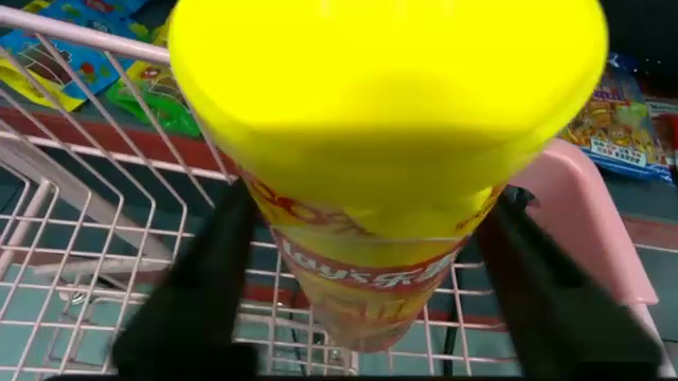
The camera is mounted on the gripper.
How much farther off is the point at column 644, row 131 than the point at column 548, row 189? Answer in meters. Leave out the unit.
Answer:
0.297
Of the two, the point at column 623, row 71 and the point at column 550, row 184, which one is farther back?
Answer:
point at column 623, row 71
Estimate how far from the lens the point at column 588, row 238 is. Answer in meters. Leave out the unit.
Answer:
0.151
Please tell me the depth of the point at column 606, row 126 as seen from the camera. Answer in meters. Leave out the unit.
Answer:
0.456
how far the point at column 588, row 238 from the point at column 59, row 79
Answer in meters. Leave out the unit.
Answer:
0.495
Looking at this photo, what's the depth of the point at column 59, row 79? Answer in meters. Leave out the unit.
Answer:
0.373
